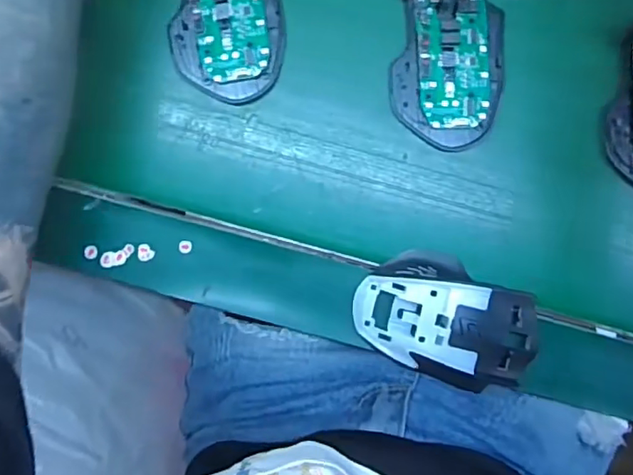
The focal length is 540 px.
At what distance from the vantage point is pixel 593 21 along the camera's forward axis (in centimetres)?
38.6

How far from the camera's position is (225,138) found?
35.9cm

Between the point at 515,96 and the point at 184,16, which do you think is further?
the point at 515,96

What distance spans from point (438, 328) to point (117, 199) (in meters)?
0.223

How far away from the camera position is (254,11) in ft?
1.147

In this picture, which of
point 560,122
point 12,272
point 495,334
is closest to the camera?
point 12,272

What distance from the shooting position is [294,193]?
0.360m

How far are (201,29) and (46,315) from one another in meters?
0.405

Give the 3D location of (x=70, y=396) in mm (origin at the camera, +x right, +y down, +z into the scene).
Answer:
(-220, 141, 513)

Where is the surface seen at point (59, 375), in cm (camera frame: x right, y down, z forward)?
(-23.8, 12.6, 52.8)

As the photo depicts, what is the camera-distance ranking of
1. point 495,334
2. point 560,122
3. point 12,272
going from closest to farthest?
point 12,272, point 495,334, point 560,122

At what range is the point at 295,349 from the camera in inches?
19.81

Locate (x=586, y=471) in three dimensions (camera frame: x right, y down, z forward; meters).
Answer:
(0.242, 0.208, 0.491)

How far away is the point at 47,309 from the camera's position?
0.619m

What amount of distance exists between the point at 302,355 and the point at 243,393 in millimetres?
64

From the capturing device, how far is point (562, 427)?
0.473 metres

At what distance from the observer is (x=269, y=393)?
50.3 centimetres

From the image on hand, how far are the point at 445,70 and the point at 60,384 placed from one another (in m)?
0.433

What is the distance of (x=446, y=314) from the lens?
327 millimetres

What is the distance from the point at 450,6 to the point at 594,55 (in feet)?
0.434

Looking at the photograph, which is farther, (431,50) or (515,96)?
(515,96)

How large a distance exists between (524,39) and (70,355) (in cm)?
52.5

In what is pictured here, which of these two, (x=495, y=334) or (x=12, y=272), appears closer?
(x=12, y=272)
